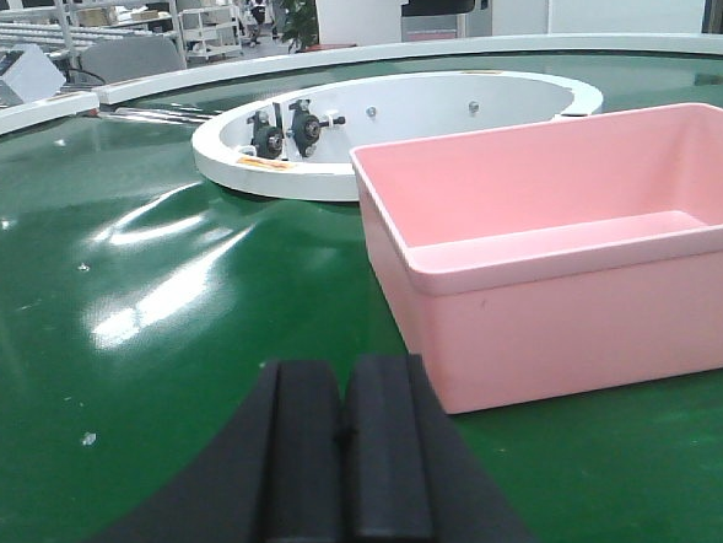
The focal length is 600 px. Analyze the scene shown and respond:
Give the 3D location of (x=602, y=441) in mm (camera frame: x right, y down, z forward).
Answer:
(125, 88, 326)

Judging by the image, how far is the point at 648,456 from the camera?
315 millimetres

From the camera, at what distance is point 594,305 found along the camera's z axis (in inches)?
12.79

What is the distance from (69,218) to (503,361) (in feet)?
1.820

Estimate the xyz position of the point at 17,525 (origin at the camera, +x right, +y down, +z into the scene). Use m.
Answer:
(-0.173, 0.127, 0.306)

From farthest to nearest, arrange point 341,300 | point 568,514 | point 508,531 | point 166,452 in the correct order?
1. point 341,300
2. point 166,452
3. point 568,514
4. point 508,531

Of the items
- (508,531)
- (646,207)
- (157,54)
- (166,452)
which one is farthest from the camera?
(157,54)

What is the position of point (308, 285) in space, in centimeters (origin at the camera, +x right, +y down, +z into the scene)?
(-4.4, 1.2, 50.1)

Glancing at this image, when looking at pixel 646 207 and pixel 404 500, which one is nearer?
pixel 404 500

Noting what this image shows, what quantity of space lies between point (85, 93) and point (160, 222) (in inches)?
31.08

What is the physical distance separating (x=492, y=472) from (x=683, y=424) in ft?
0.360

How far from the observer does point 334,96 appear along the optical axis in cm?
111.3

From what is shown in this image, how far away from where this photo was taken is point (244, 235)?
60.2 cm

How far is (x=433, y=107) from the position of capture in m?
1.145

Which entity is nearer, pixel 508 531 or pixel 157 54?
pixel 508 531

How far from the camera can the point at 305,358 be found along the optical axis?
15.96 inches

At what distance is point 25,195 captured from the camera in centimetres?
78.1

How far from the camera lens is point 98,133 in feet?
3.527

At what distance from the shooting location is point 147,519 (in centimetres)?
7.6

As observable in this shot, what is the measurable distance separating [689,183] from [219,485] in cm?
56.7

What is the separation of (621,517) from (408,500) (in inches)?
9.58

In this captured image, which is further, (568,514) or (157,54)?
(157,54)

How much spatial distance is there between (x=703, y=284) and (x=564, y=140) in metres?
0.227
